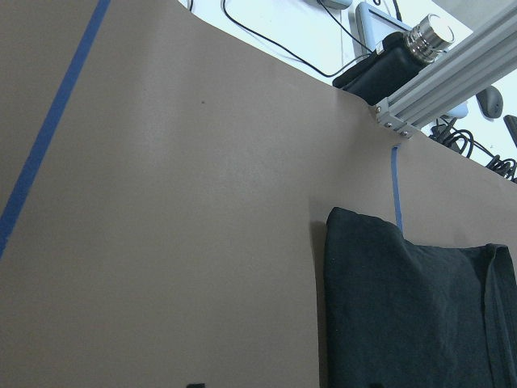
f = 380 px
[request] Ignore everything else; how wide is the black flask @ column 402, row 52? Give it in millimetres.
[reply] 62 millimetres
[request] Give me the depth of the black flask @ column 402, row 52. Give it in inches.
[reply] 19.5 inches
